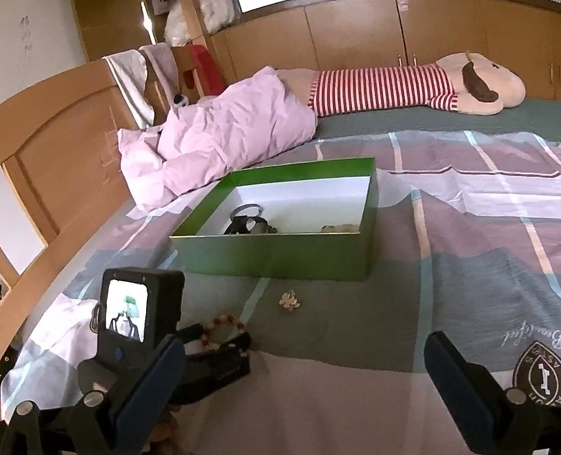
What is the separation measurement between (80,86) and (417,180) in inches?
33.31

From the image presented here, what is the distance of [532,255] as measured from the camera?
0.891ft

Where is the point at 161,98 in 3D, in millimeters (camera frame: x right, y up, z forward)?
(-424, 459, 904)

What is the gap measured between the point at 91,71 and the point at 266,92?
0.52 meters

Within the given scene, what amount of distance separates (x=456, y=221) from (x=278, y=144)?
512mm

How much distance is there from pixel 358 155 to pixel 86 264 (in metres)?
0.69

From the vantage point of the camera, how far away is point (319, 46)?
3.546ft

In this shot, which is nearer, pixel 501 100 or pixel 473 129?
pixel 473 129

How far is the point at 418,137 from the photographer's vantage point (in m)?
0.64

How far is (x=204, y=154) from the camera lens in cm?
70.1

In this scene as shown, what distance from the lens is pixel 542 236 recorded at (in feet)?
0.95

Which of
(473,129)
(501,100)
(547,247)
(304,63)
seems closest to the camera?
(547,247)

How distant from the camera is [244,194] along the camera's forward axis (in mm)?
569

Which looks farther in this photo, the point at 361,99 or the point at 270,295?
the point at 361,99

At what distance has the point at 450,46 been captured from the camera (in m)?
0.91

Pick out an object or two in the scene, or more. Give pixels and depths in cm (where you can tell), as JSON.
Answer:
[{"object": "wooden bed rail", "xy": [25, 171]}, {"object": "bracelet", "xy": [223, 321]}, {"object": "striped plush toy", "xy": [407, 86], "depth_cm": 87.6}, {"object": "box", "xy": [282, 257], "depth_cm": 35.3}, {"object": "charm", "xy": [291, 301], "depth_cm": 32.9}, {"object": "crumpled pink duvet", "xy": [225, 143], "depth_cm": 70.7}]

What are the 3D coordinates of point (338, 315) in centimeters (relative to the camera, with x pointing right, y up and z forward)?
(6.2, -9.5, 30.5)

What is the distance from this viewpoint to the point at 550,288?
0.22m
